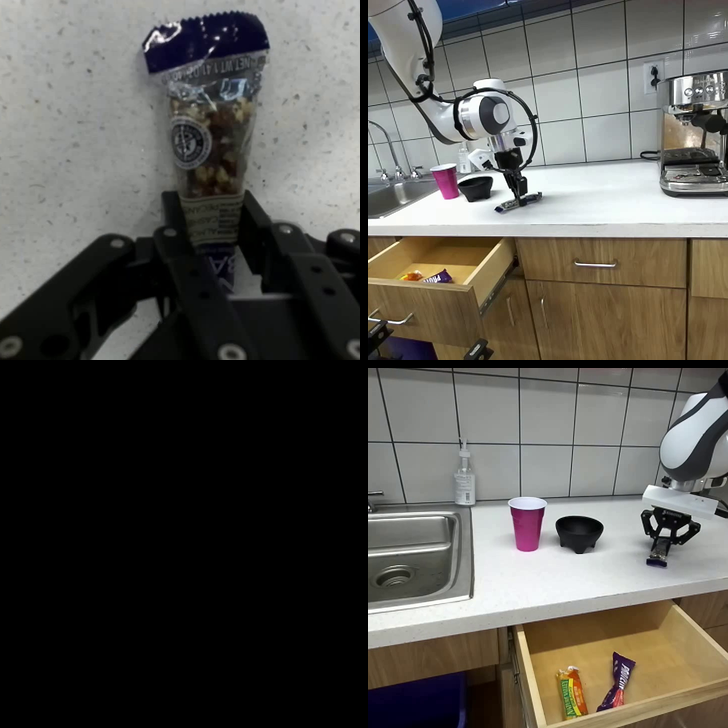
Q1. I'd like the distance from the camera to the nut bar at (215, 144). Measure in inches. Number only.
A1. 5.3

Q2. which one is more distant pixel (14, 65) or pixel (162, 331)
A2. pixel (14, 65)

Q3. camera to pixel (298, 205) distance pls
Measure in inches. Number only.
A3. 7.3

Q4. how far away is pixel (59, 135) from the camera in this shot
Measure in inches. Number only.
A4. 5.9

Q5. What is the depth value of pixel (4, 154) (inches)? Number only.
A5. 5.9

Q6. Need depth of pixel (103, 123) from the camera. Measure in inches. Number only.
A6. 6.0

